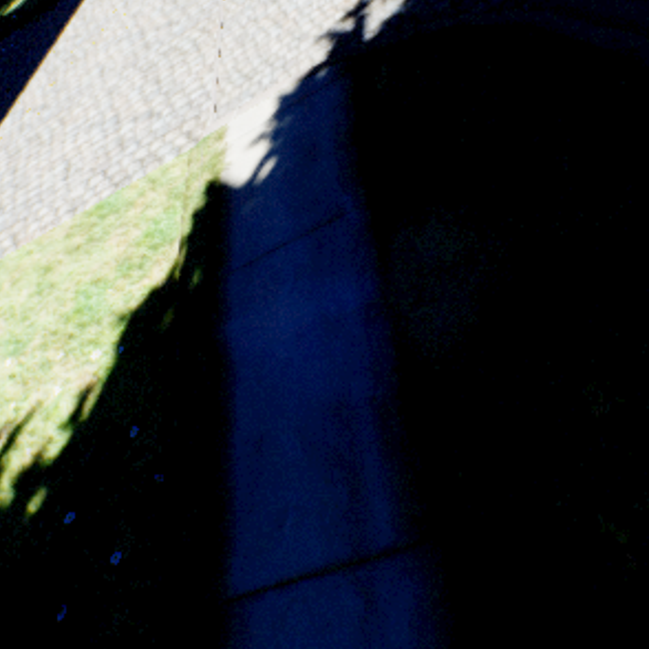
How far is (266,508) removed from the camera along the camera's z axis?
378cm

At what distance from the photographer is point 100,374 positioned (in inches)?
212

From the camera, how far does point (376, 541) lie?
338 cm

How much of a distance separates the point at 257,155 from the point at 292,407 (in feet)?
8.48

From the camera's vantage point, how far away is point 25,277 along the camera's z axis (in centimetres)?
708

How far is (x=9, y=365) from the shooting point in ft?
20.3

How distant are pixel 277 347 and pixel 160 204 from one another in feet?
8.87

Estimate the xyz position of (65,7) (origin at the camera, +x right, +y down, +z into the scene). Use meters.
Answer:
(-5.70, -6.87, 13.98)

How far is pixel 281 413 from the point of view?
13.4 ft

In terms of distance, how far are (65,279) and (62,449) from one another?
6.73 ft

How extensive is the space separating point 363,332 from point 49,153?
21.6 feet

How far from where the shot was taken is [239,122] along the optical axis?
20.8ft

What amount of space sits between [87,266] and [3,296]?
4.06 feet

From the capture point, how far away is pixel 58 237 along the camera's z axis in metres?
7.22

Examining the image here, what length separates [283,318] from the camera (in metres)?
4.49

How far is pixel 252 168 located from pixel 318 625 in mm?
3533

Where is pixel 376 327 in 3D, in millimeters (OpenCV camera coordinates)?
(268, -13, 4053)

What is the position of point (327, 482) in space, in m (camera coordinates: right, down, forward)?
(-0.01, 0.72, 3.68)
